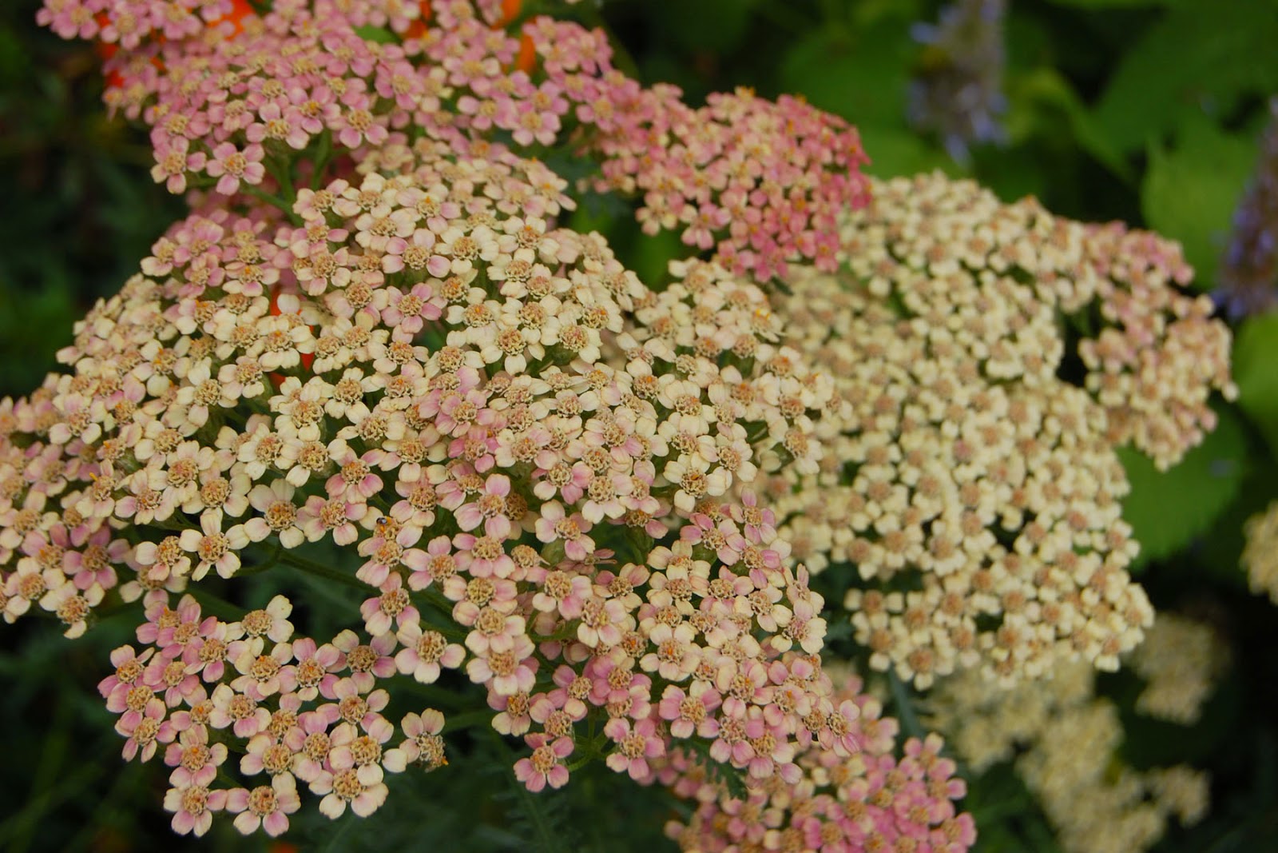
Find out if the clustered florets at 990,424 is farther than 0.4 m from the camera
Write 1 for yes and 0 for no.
0
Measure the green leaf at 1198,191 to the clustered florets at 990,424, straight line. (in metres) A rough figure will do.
0.08 m
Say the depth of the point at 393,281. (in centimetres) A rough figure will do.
18 cm
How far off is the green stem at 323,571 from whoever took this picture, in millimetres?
172 mm
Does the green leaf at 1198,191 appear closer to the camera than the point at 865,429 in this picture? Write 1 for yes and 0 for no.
0
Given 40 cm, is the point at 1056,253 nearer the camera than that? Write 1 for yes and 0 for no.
1
